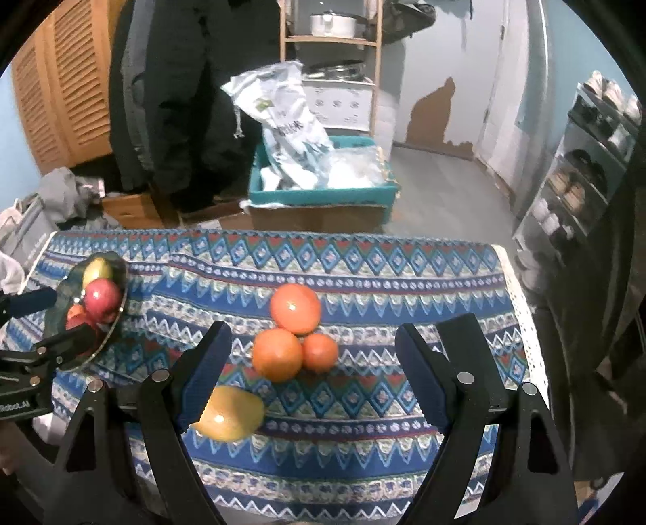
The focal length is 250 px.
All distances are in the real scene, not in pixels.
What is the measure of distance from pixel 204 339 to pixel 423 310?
1.056 ft

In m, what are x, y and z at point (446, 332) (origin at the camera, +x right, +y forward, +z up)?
(0.187, 0.302, -0.099)

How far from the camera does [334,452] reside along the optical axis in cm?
21.1

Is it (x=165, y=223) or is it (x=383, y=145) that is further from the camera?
(x=383, y=145)

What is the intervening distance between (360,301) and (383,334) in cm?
5.8

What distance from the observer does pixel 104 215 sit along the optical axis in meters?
0.787

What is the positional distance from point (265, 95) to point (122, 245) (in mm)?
453

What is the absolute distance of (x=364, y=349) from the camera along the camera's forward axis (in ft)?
0.998

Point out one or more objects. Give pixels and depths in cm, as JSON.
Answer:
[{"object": "yellow mango", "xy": [230, 414], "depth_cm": 19.1}]

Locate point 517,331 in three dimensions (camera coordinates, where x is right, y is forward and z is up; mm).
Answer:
(313, 272, -108)

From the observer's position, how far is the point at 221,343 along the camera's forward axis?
9.8 centimetres

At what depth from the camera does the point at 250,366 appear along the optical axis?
0.932 feet

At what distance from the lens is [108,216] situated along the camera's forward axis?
80.4 cm

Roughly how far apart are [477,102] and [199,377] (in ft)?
6.263

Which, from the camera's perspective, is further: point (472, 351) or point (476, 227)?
point (476, 227)

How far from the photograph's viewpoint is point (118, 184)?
822mm

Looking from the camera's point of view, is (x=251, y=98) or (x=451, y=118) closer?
(x=251, y=98)

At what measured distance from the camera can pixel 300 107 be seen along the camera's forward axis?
568mm
